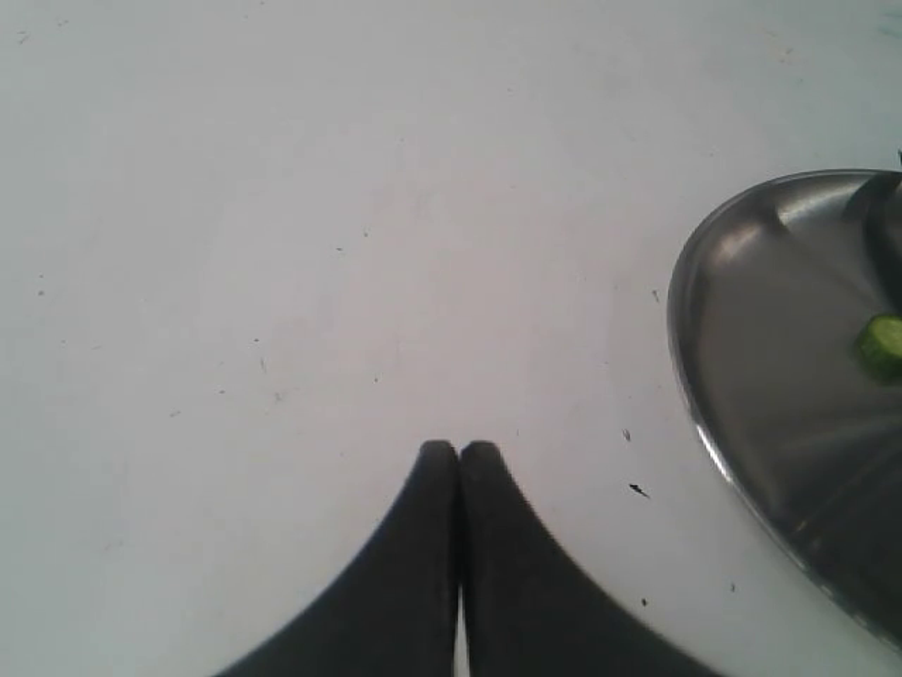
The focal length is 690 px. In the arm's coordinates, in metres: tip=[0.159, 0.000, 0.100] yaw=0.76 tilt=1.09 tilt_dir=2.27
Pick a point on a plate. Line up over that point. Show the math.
Plate: pixel (733, 366)
Where the gripper would land: (413, 661)
Error right in the image ≈ 0.123 m
Error up in the image ≈ 0.109 m
Image right, in the arm's axes = (cos(yaw), sin(yaw)) = (cos(0.76), sin(0.76)) = (0.725, 0.689)
Image up, in the arm's axes = (-sin(yaw), cos(yaw)) = (-0.689, 0.725)
Move = error right × image right + error up × image up = 0.123 × (0.725, 0.689) + 0.109 × (-0.689, 0.725) = (0.014, 0.164) m
New position = tip + move = (0.159, 0.000) + (0.014, 0.164) = (0.173, 0.164) m
Distance to move = √(0.014² + 0.164²) = 0.165 m
Already lined up (within 0.02 m)? 0.165 ≥ 0.02, so no
